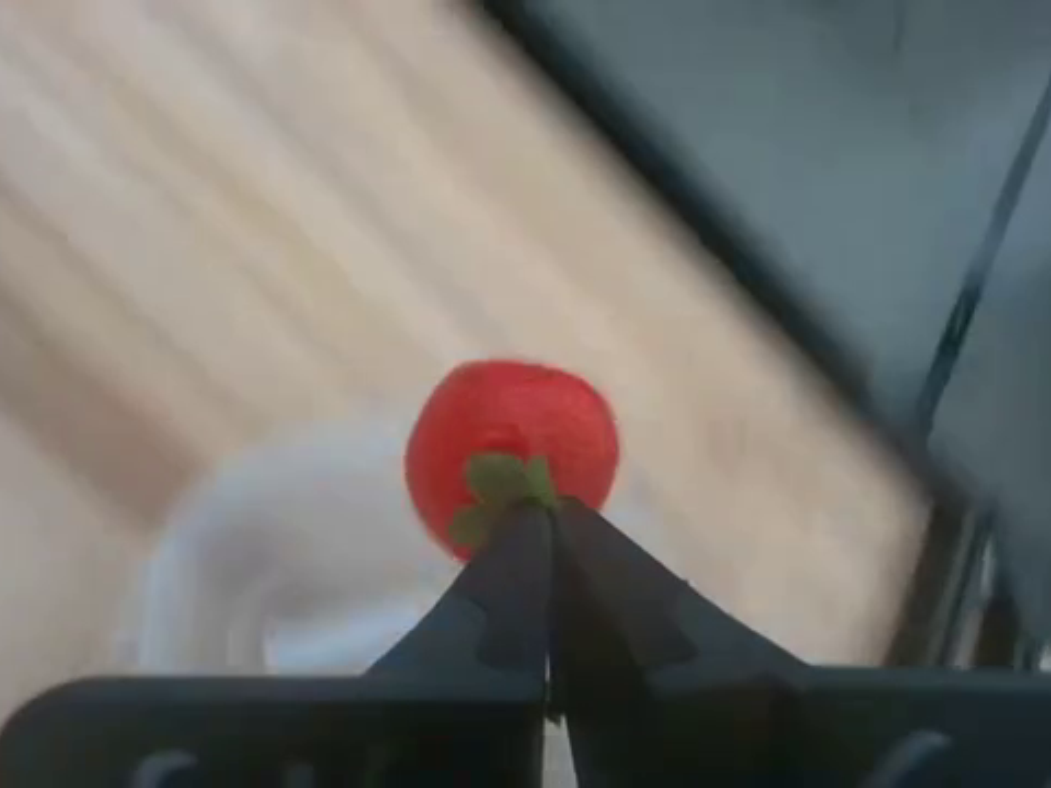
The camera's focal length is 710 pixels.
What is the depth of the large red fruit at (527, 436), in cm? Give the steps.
Real size ~ 3.8 cm
Opposite edges: (408, 483), (608, 405)
Size in pixels = sqrt((608 - 408)**2 + (483 - 405)**2) = 215 px
Depth = focal length * real size / size in pixels = 710 * 3.8 / 215 = 12.5 cm
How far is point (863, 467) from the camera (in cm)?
38.1
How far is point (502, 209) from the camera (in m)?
0.321
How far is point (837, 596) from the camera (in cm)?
34.7
